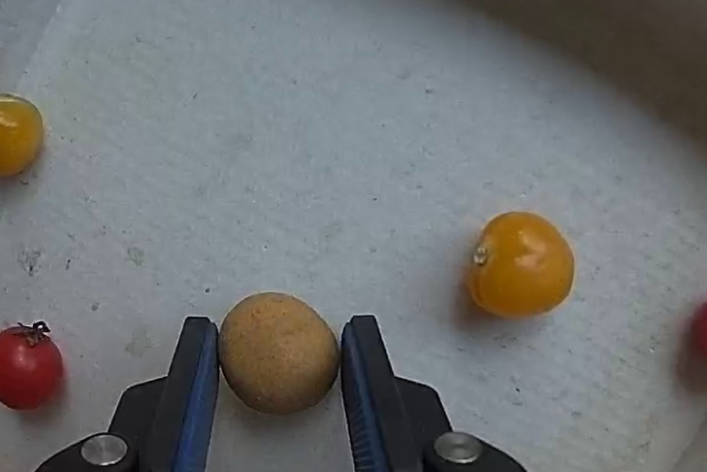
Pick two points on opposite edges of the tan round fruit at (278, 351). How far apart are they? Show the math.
Physical span ≈ 2.5 cm
Edge pixels: (278, 292), (278, 416)
Apparent span = 416 − 292 = 124 px
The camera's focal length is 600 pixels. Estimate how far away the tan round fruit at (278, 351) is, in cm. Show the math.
Distance from the camera = focal length × physical span / apparent span = 600 × 2.5 / 124 = 12.1 cm
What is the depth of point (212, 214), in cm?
13.8
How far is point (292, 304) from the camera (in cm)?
11.7
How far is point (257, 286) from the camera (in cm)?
13.5
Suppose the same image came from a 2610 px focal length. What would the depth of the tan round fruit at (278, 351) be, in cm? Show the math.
Distance from the camera = focal length × physical span / apparent span = 2610 × 2.5 / 124 = 52.6 cm
